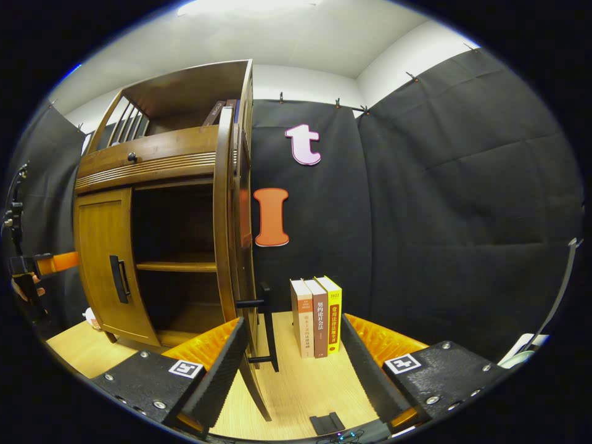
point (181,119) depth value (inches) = 31.1
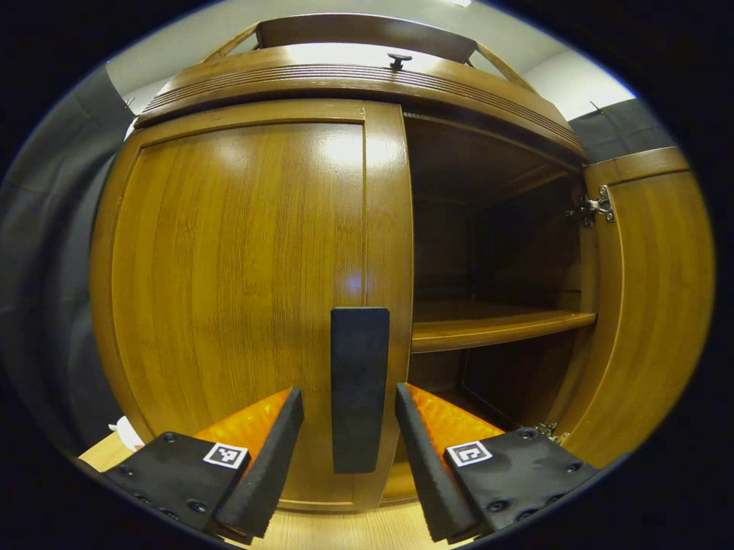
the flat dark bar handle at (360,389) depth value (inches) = 5.1
